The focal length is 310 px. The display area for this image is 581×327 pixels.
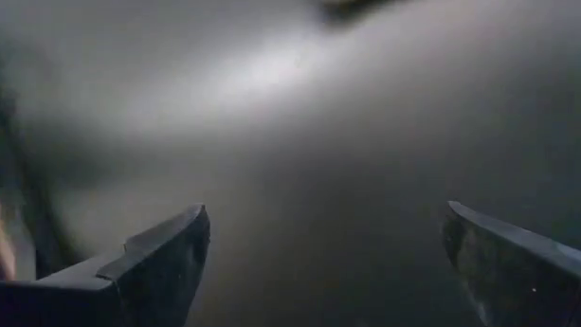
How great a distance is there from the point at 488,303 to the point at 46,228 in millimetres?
352

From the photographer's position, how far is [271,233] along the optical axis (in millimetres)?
287

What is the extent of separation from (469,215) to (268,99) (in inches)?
8.35

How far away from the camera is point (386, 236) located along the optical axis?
28.6 cm

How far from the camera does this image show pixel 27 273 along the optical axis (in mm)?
274

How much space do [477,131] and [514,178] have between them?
0.058 meters

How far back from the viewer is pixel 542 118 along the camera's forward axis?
0.897 feet

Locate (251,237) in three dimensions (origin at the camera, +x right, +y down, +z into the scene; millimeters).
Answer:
(-36, 69, 288)

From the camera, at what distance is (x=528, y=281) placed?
0.069m

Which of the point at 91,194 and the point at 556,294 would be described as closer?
the point at 556,294

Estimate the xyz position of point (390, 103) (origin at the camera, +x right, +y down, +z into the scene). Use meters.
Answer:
(0.090, -0.054, 0.274)

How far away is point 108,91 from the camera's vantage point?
27.7cm

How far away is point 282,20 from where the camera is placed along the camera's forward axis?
269 millimetres

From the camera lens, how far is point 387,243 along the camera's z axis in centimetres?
28.6

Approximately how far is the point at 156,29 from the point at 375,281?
0.999 ft

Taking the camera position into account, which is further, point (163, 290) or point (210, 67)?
point (210, 67)

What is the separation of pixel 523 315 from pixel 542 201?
0.278 meters

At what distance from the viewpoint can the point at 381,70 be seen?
0.272 meters

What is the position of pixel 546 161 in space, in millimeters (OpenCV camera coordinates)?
(237, -2, 277)

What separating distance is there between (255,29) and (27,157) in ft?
0.784
